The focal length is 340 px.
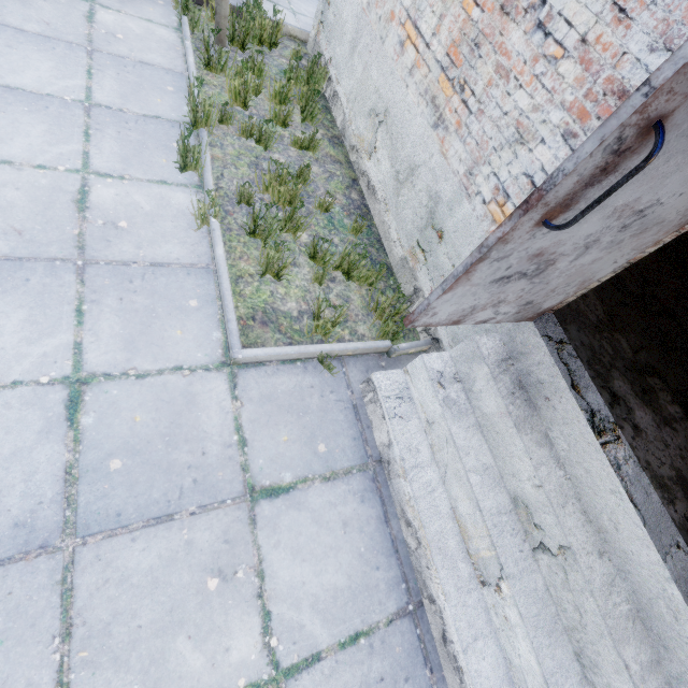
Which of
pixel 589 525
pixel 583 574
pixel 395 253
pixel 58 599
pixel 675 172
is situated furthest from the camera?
pixel 395 253

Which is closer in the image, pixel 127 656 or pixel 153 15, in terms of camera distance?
pixel 127 656

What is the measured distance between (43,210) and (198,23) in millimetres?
3899

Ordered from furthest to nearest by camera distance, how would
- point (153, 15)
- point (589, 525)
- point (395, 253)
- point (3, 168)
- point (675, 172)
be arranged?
point (153, 15) → point (395, 253) → point (3, 168) → point (589, 525) → point (675, 172)

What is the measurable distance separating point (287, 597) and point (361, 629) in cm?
56

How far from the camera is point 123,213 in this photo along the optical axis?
3043 mm

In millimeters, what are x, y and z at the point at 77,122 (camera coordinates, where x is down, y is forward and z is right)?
(-2140, 3316, -2565)

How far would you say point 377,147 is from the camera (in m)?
4.21

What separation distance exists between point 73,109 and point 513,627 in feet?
18.6

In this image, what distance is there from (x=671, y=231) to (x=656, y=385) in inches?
63.9

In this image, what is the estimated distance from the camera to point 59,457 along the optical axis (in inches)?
82.6

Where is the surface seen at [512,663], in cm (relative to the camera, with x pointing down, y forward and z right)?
(206, 221, 108)

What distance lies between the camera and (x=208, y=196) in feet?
10.0

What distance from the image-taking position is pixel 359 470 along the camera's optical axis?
2785mm

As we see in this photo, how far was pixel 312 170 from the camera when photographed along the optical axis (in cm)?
437

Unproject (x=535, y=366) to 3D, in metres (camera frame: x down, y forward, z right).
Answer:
(0.17, 2.58, 1.44)

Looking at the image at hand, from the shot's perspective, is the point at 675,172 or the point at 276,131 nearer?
the point at 675,172

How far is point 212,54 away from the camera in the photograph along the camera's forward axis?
14.2ft

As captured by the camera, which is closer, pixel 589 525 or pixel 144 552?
pixel 144 552

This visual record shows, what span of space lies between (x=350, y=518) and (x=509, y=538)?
43.2 inches

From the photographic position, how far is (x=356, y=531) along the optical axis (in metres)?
2.56

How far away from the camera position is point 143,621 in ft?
6.26

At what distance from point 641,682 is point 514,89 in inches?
152
